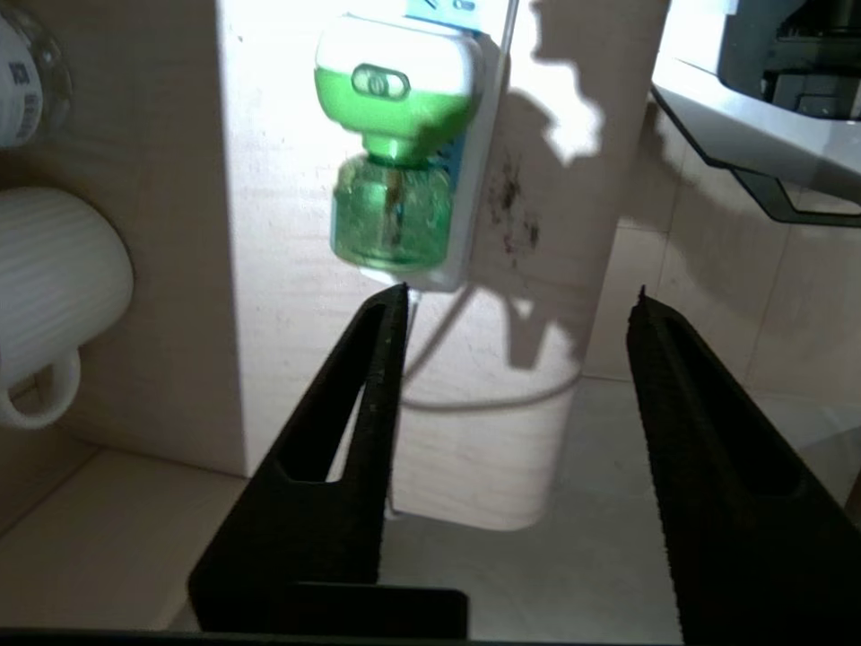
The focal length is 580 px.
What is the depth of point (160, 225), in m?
0.328
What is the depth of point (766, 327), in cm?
106.5
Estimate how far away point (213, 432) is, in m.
0.391
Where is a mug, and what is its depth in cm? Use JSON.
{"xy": [14, 266], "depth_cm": 27.4}
